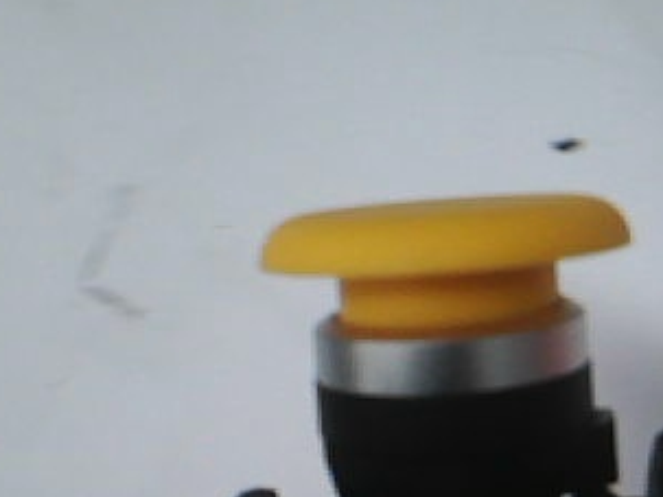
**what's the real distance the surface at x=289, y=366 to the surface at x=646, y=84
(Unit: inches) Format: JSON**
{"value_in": 4.1}

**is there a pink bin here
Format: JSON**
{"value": false}

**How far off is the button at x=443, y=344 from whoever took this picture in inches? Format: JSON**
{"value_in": 3.8}

